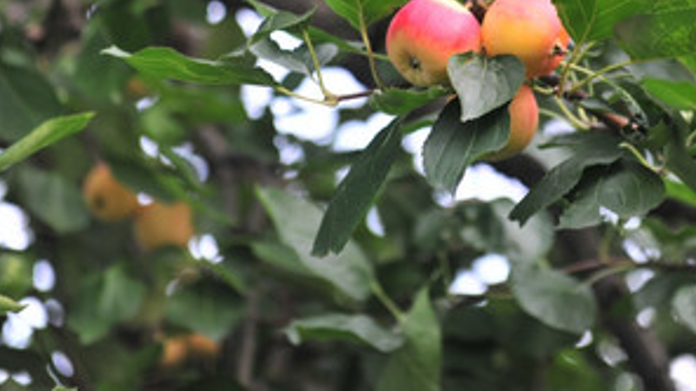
i need the depth for the apple cluster at pixel (487, 36) -> approx. 83.3 centimetres
how far away is the apple cluster at pixel (487, 36) from point (589, 151) -> approx. 6.6 centimetres
How far does point (563, 22) lie from the point of view of this shot? -> approx. 84.7 centimetres
